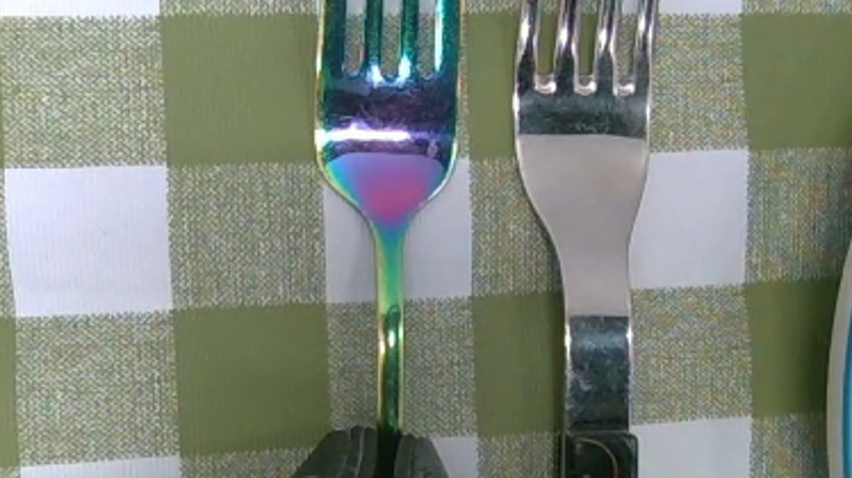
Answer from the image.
So is the checked cloth at pixel (x=23, y=272) left of the fingers, or right of them? Answer: left
How much more must the gripper move forward for its fingers to be level with the checked cloth at pixel (x=23, y=272) in centimetres? Leave out the unit. Answer: 1.7
Teleop check — nudging the hand 10 centimeters forward, would it still be short of the silver fork at pixel (x=579, y=126)? (Y/N) Answer: N.
Sideways, where's the iridescent fork at pixel (x=383, y=119) compared to the fingertips in centimetres? Answer: left: 0.1
